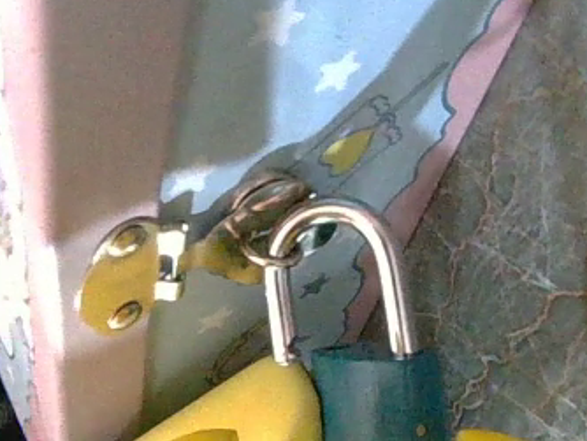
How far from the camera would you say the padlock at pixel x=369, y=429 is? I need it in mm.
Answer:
About 100 mm.
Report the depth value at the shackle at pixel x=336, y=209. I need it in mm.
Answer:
About 98 mm.
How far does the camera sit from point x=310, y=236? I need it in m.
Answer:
About 0.11 m.
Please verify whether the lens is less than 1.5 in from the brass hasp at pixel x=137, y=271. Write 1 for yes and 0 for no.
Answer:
0
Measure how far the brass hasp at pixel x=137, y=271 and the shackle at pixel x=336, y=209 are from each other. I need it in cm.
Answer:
About 3 cm.
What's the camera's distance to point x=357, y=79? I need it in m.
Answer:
About 0.09 m.
